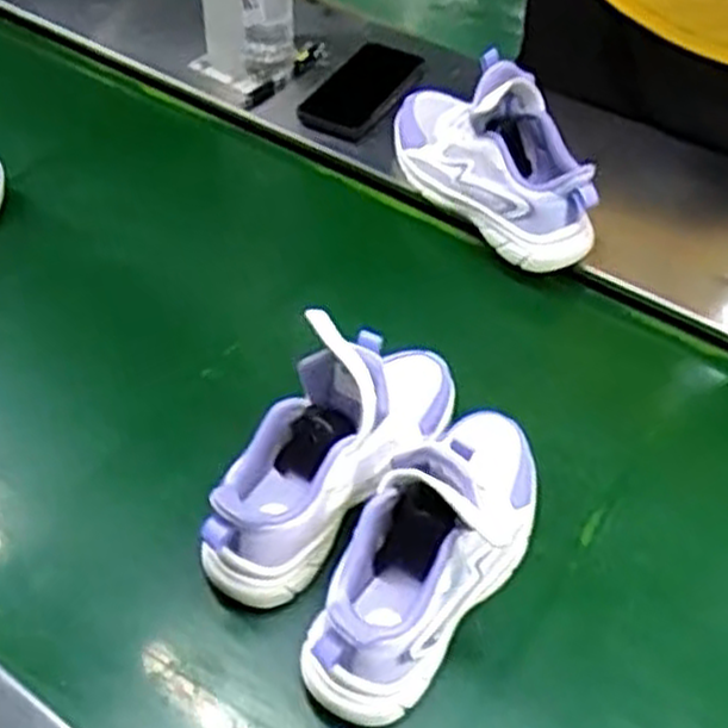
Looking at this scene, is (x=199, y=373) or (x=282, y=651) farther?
(x=199, y=373)

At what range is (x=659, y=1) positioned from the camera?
2.754ft

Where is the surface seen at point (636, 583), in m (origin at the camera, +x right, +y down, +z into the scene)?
(0.199, 0.159, 0.702)

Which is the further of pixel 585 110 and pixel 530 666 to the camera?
pixel 585 110

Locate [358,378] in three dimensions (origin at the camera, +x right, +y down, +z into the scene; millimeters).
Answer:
(-4, 9, 643)

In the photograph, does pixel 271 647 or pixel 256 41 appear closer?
pixel 271 647

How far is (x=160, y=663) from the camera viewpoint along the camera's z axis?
668 mm

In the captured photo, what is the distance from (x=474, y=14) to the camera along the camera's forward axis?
2.521 m

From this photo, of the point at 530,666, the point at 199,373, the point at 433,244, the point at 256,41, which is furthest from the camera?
the point at 256,41

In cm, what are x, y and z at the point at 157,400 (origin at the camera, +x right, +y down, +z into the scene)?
(-18.0, 3.2, 81.0)

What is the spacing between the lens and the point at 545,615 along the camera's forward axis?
2.226 feet

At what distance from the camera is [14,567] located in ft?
2.456

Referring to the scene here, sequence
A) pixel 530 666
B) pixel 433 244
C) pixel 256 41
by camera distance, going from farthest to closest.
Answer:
pixel 256 41, pixel 433 244, pixel 530 666

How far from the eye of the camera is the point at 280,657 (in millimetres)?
658

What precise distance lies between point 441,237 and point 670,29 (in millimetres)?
285

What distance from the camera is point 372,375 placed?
2.099 ft

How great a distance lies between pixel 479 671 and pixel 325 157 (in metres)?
0.522

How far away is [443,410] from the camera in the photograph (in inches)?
29.01

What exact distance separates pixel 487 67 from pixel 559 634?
45.7 cm

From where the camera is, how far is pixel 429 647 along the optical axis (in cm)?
61.6

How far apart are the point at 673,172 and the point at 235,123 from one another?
0.484m

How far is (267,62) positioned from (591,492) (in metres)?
0.599

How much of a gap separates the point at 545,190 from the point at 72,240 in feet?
1.592
